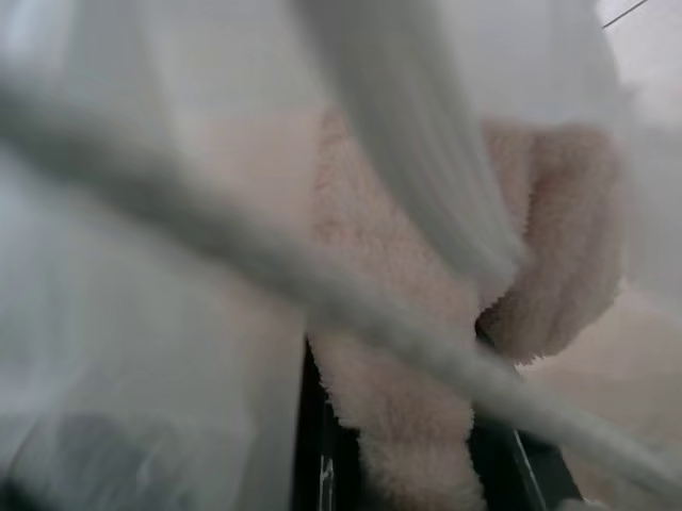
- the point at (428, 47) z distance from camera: 3.0 in
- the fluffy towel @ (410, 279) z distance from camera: 2.9 in
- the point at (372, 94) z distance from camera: 3.0 in
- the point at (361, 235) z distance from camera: 2.9 in
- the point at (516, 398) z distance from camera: 2.6 in
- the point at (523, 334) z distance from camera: 3.1 in
